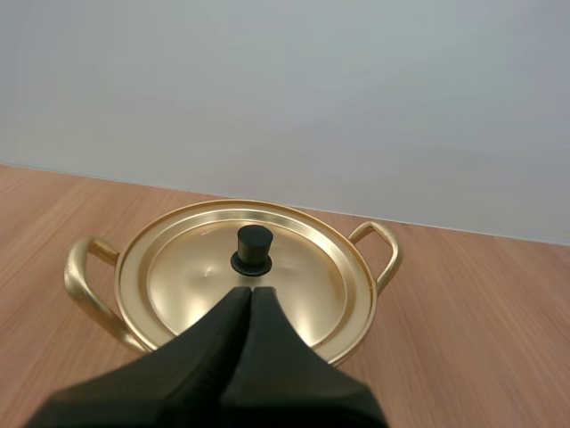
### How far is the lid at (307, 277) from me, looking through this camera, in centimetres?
23.7

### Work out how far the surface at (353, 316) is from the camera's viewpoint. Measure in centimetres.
21.6

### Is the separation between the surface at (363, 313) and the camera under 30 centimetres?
Yep

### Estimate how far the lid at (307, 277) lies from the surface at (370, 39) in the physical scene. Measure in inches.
9.7

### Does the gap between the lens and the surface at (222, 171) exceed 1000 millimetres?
Nope

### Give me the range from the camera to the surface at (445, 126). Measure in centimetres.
39.0

